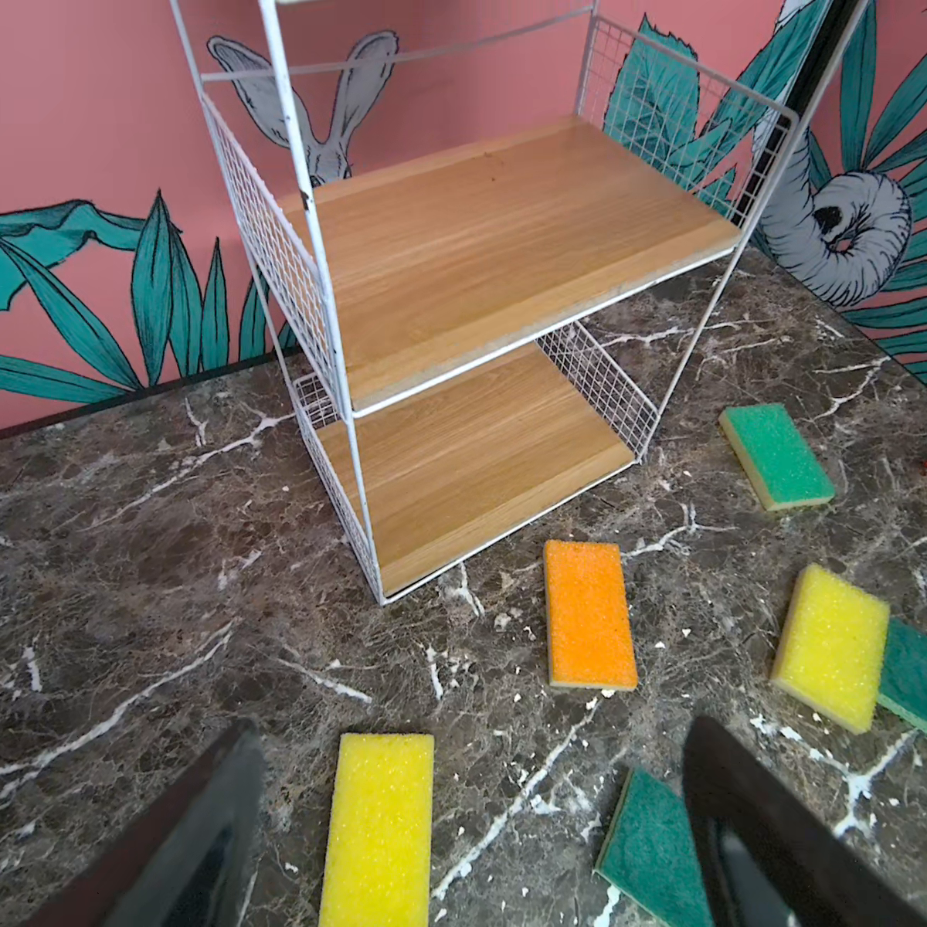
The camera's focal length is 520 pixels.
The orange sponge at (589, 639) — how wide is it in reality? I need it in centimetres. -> about 7.0cm
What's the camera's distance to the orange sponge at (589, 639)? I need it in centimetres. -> about 43.4cm
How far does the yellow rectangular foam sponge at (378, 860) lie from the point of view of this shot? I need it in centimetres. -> about 34.5cm
